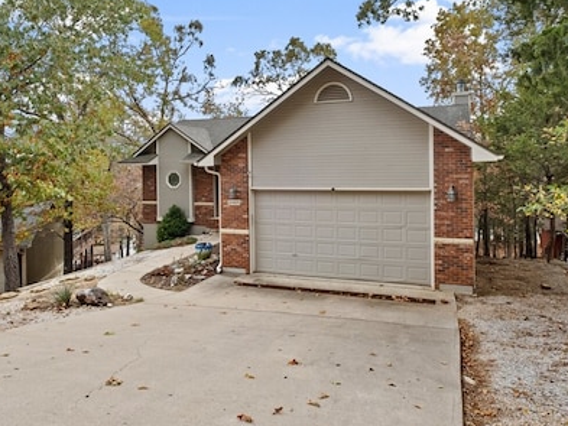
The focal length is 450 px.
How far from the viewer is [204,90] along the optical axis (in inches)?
1058

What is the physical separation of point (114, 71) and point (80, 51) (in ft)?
5.64

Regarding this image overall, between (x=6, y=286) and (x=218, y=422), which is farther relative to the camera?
(x=6, y=286)

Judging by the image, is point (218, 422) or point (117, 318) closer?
point (218, 422)

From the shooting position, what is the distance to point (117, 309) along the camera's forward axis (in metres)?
8.31

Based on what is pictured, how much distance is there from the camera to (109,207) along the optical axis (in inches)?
744

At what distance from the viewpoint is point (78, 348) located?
591 cm

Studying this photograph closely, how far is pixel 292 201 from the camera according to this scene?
1081cm

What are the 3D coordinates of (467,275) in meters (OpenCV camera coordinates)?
(3.78, 1.27, 9.35)

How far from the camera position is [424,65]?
23.8 metres

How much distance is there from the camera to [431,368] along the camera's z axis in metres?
5.33

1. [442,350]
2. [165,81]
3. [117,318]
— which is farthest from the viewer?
[165,81]

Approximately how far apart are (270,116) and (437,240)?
4664 millimetres

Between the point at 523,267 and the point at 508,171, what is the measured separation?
323 centimetres

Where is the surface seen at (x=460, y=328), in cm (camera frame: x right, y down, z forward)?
(276, 180, 712)

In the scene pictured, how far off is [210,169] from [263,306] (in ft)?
15.1

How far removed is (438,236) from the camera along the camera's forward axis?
370 inches

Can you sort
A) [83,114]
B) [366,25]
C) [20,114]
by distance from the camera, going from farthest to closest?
1. [83,114]
2. [20,114]
3. [366,25]

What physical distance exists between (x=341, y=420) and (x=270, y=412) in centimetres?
63

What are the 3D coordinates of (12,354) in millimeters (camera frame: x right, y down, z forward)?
(-3384, 1759, 5673)

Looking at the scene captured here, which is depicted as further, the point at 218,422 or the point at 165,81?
the point at 165,81

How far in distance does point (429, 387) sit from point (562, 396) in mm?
1251

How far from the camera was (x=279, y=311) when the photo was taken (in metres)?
8.18
